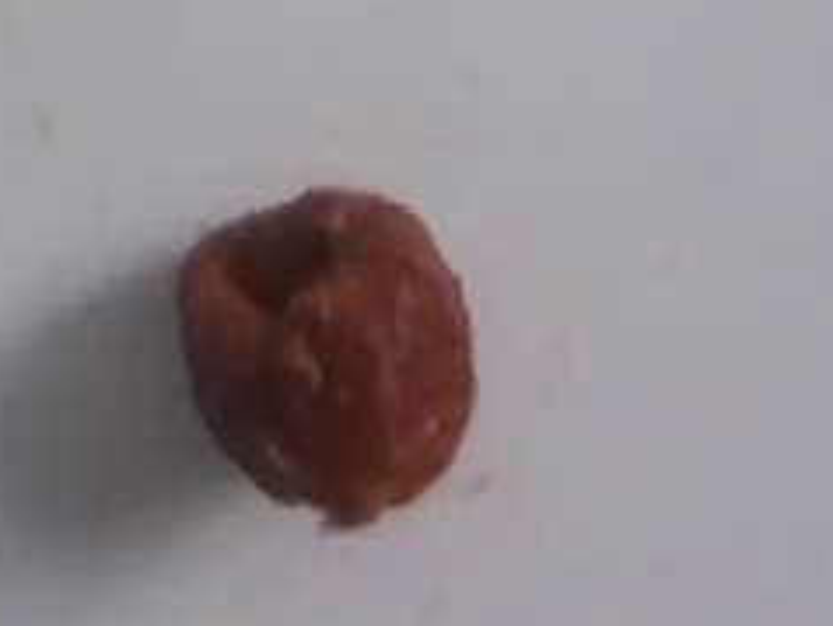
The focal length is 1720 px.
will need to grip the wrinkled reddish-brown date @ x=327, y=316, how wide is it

about 2.4 cm

